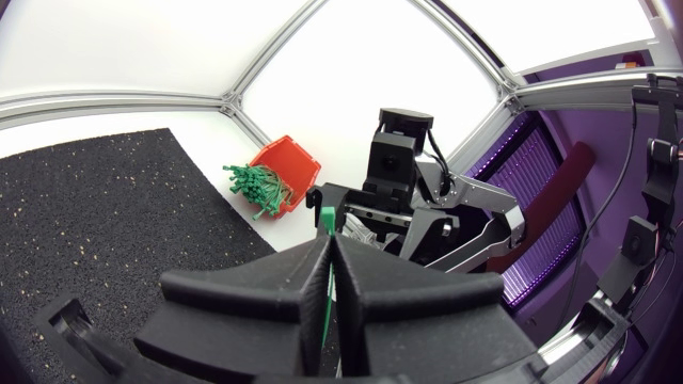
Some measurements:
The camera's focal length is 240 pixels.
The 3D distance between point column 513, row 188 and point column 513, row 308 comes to 78.0 inches.
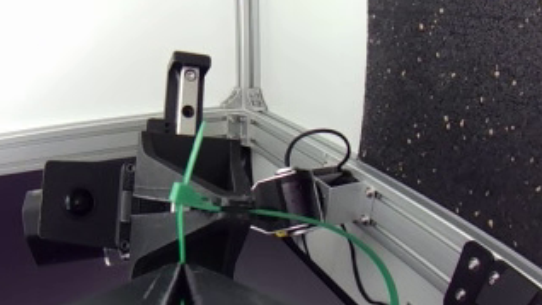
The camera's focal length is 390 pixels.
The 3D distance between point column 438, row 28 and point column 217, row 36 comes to 20.5 inches.
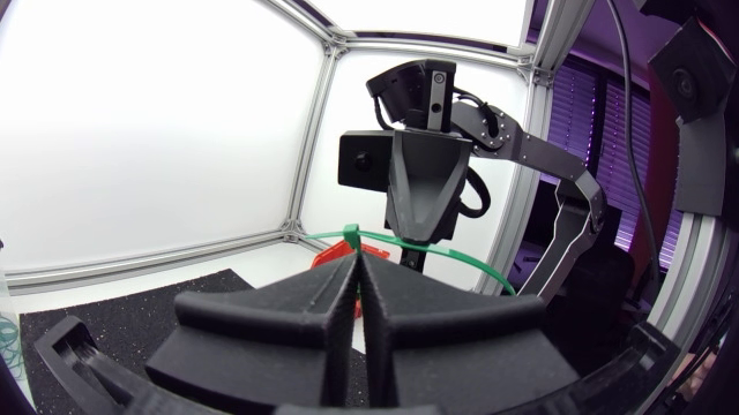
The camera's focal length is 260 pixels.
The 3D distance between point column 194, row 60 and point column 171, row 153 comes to 9.3 inches.
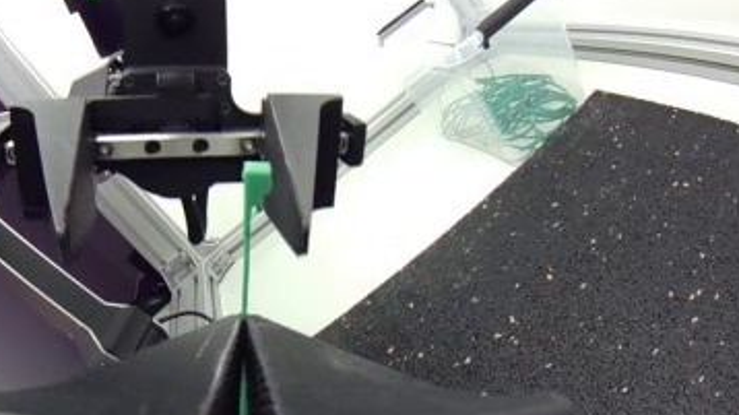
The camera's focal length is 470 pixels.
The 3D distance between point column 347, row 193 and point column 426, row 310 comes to 14.1 inches.
